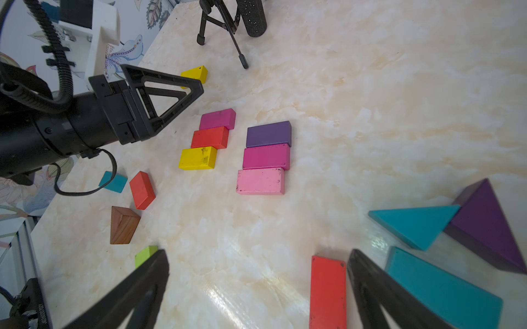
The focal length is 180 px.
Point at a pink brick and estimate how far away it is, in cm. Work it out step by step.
Location: (258, 182)
Opposite edges: (260, 169), (260, 194)
Apparent size = 194 - 169 = 25 px
Actual size: about 3.0 cm
Distance from the camera = focal length * actual size / apparent size = 180 * 3.0 / 25 = 21.6 cm
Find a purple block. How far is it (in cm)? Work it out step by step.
Location: (271, 134)
Opposite edges: (268, 124), (269, 145)
Apparent size = sqrt((269 - 268)^2 + (145 - 124)^2) = 21 px
Actual size: about 2.8 cm
Distance from the camera = focal length * actual size / apparent size = 180 * 2.8 / 21 = 24.0 cm
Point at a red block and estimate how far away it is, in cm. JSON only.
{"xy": [328, 270], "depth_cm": 16.7}
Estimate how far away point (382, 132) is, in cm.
20.1
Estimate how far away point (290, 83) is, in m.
0.277
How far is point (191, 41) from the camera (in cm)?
44.7
